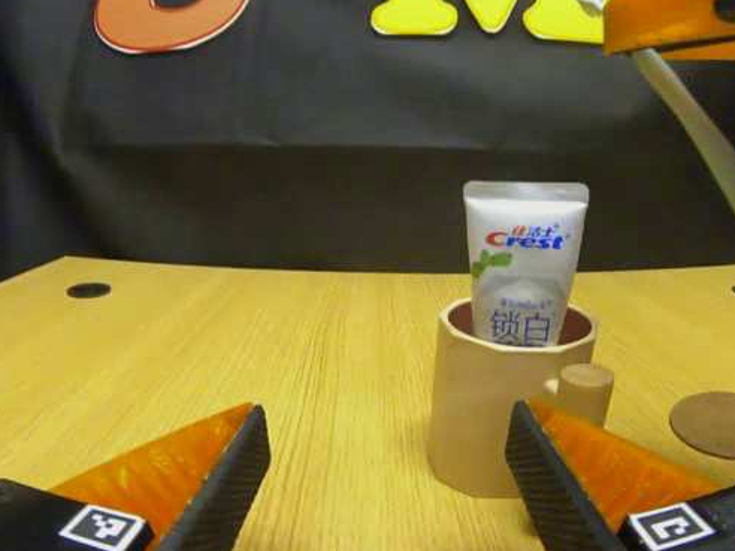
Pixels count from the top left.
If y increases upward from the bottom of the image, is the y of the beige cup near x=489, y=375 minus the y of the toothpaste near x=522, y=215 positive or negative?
Negative
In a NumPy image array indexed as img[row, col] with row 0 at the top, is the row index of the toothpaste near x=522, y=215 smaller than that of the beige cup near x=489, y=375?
Yes
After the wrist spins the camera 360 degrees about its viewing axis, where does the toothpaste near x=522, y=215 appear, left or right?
Right
